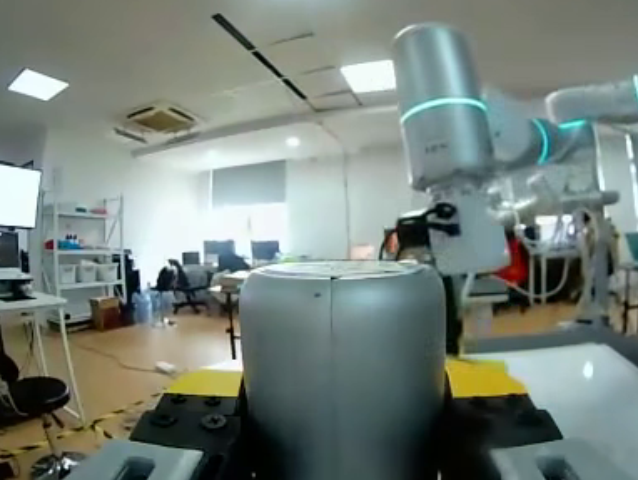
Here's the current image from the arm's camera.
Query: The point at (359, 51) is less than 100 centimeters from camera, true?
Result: Nope.
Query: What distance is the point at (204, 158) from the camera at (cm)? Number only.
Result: 519.4
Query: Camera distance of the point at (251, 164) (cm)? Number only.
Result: 538.3
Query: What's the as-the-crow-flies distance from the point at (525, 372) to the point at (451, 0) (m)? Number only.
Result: 2.448
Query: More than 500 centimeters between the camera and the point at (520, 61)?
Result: Nope.
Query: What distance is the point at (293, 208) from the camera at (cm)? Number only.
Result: 517.5
